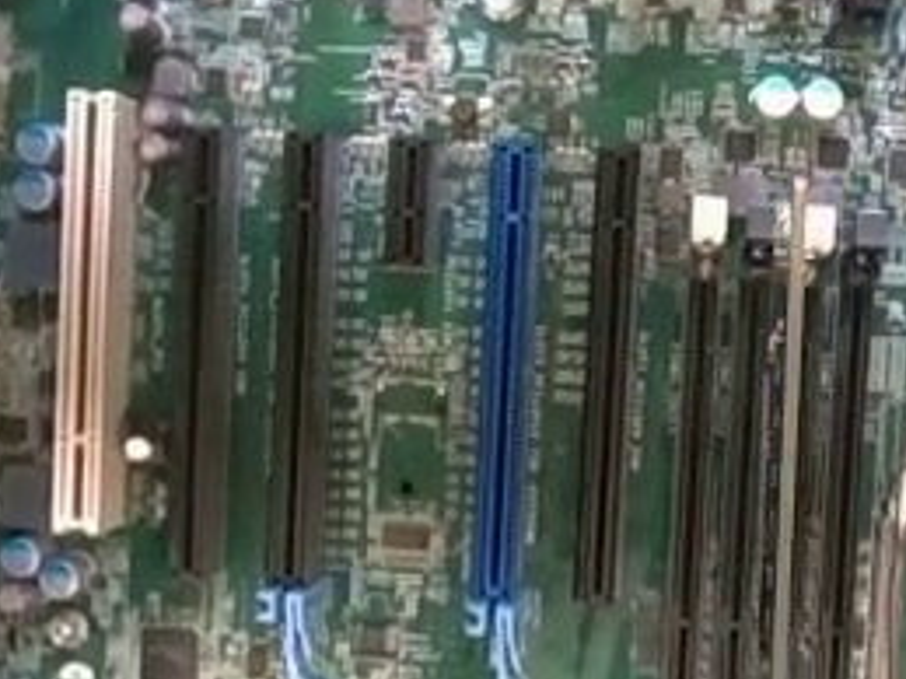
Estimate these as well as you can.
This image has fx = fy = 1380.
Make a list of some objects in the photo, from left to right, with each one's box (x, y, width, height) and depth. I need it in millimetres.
white expansion slot: [52, 91, 88, 445], 260 mm
black memory slot: [168, 126, 73, 452], 264 mm
black memory slot: [266, 136, 73, 448], 267 mm
black expansion slot: [381, 136, 56, 134], 267 mm
black memory slot: [574, 144, 66, 458], 269 mm

